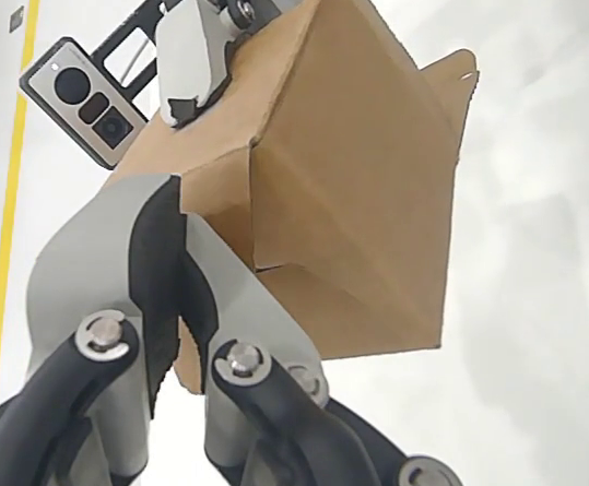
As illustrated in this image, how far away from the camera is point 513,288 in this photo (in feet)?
1.54

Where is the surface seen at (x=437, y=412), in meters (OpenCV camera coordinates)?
(0.118, 0.142, 0.479)

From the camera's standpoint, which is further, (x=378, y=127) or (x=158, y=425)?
(x=158, y=425)

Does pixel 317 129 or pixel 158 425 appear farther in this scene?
pixel 158 425

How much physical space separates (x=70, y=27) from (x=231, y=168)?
231.5cm

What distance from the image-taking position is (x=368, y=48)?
0.17 meters

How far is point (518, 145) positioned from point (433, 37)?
0.457 ft

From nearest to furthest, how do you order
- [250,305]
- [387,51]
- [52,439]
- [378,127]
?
[52,439]
[250,305]
[378,127]
[387,51]

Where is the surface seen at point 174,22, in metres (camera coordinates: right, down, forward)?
(-0.039, -0.075, 0.170)

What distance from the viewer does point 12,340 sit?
6.044 ft

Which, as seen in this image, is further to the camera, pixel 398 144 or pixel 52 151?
pixel 52 151

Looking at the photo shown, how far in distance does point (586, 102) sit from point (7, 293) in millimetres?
2025

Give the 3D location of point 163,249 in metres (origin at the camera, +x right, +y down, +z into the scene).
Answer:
(-0.026, 0.001, 0.105)

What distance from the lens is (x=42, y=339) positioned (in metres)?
0.09

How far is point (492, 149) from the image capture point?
495mm

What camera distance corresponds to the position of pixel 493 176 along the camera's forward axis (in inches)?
19.35

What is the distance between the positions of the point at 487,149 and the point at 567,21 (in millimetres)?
124

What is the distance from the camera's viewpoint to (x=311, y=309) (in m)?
0.16

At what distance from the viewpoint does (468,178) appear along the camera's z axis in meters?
0.50

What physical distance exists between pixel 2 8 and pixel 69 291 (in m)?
3.03

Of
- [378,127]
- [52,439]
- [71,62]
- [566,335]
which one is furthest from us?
[566,335]

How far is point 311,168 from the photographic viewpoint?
136mm

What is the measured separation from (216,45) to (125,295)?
105 mm
